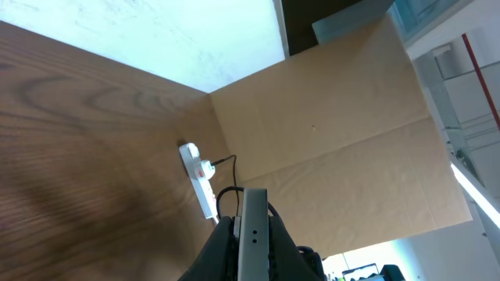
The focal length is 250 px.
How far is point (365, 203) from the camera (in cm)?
95.7
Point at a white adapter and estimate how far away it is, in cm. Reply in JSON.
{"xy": [200, 168], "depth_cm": 64.3}
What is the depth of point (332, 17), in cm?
100.2
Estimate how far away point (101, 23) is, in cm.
40.6
